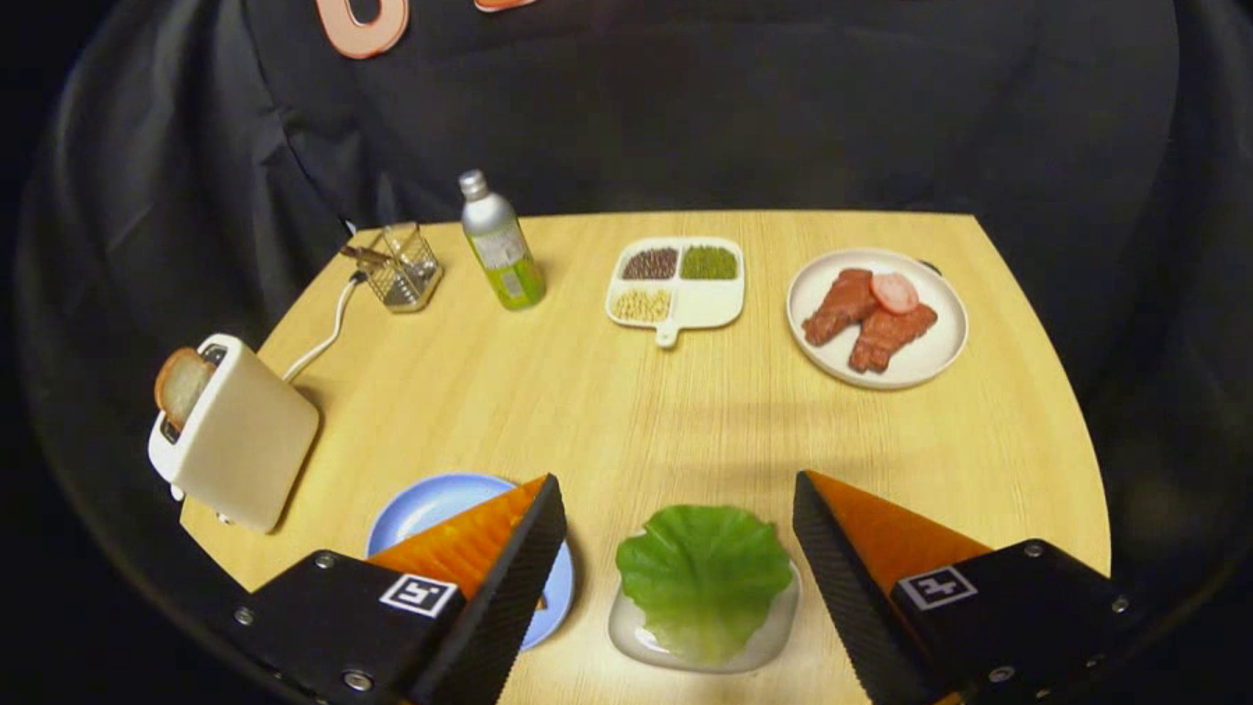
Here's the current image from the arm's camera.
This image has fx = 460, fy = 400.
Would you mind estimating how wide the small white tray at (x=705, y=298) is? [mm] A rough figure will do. 160
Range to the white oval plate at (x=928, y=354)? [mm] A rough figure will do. 407
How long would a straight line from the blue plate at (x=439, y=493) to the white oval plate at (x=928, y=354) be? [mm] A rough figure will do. 490
